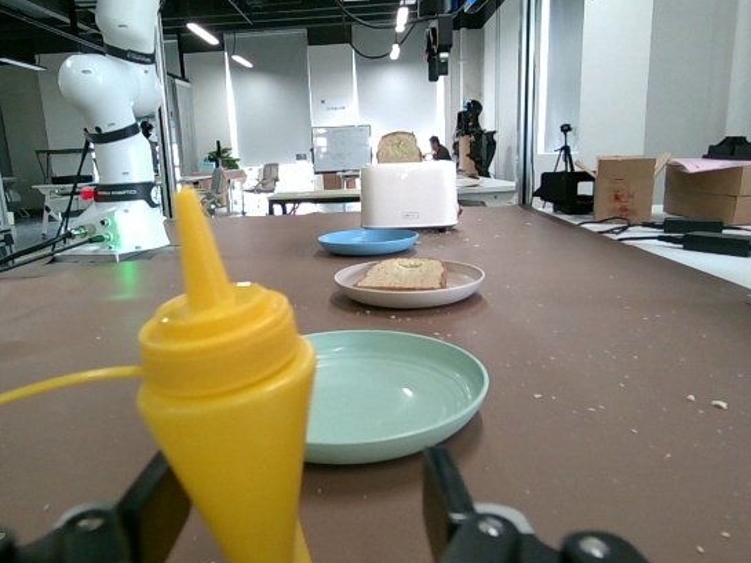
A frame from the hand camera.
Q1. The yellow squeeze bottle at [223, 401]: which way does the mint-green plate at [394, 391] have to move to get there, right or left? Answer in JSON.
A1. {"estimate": "left"}

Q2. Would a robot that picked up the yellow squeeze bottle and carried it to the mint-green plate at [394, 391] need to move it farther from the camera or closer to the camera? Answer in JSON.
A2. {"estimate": "farther"}

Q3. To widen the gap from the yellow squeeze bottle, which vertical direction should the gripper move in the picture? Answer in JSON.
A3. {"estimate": "down"}

